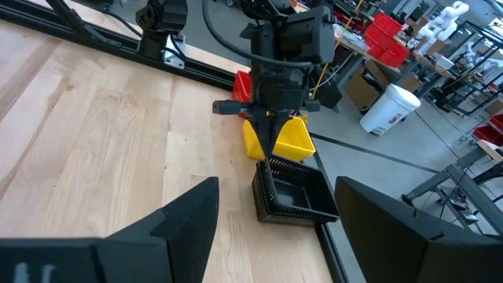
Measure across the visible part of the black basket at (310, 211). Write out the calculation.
True size ≈ 11.9 cm
Edge pixels: (292, 224), (297, 163)
Size in the image = √((297 - 292)² + (224 - 163)²) = 61 px
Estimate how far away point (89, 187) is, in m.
0.356
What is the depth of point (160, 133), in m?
0.485
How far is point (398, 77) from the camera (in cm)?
318.4
